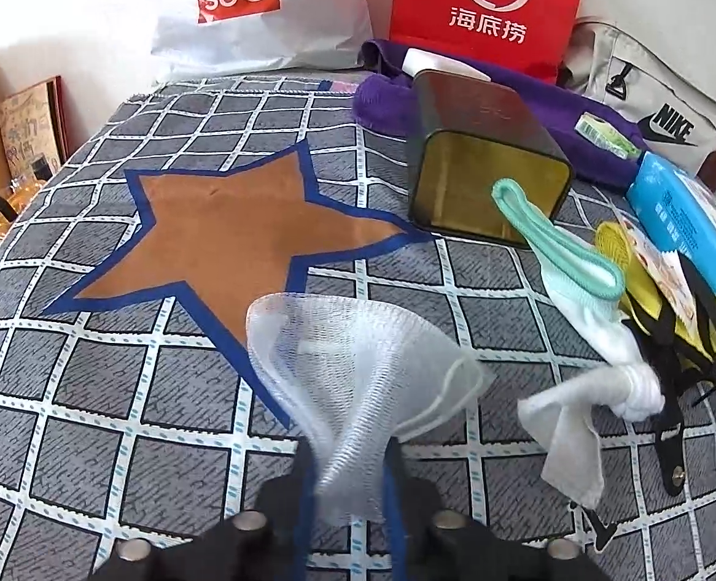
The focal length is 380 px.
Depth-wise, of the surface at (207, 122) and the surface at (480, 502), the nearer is the surface at (480, 502).
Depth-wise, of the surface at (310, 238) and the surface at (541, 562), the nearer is the surface at (541, 562).
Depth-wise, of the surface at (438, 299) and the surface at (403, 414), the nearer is the surface at (403, 414).
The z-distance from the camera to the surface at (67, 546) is 77 mm.
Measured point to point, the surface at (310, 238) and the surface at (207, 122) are 184 mm apart.
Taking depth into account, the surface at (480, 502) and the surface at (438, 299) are 91 mm apart.
